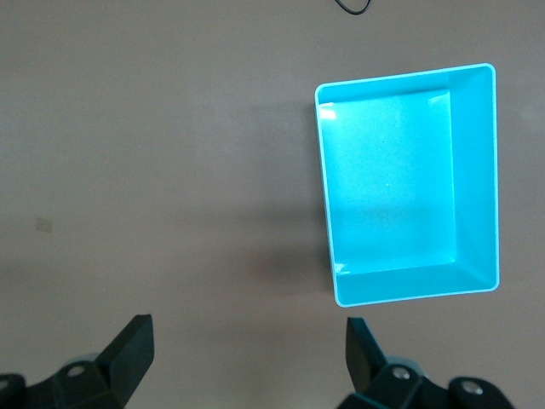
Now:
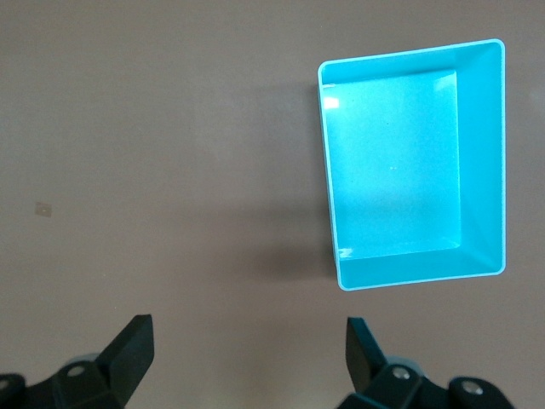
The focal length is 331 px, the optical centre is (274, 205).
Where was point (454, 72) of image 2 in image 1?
[447, 92]
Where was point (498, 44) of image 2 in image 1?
[489, 68]
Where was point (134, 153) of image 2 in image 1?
[134, 170]
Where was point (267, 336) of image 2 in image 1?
[265, 350]
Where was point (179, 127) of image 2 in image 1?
[179, 144]
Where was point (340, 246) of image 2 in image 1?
[337, 262]
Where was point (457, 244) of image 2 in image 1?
[453, 260]
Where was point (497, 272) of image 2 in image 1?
[492, 288]
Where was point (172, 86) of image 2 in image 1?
[172, 105]
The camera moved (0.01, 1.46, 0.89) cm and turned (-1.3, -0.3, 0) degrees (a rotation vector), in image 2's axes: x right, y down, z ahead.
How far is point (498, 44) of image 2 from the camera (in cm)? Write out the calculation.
In image 1: (489, 68)
Lens distortion: small
Corrected for the turn = (489, 68) rotated by (1.3, 0.3, 0) degrees = (494, 59)
Parallax in y = 59 - 44 = 15 px
Pixels from centre = 59 - 205 = -146 px
Depth = (focal length * move down - pixels from centre * move ahead) / parallax = (331 * 1.46 - (-146) * 0.89) / 15 = (483.26 - (-129.94)) / 15 = 613.2 / 15 = 40.9 cm
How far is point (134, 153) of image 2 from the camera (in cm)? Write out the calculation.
In image 1: (134, 170)
Lens distortion: small
Corrected for the turn = (134, 170) rotated by (1.3, 0.3, 0) degrees = (136, 162)
Parallax in y = 162 - 153 = 9 px, too small to triangulate
Depth by eye: about 55.2 cm
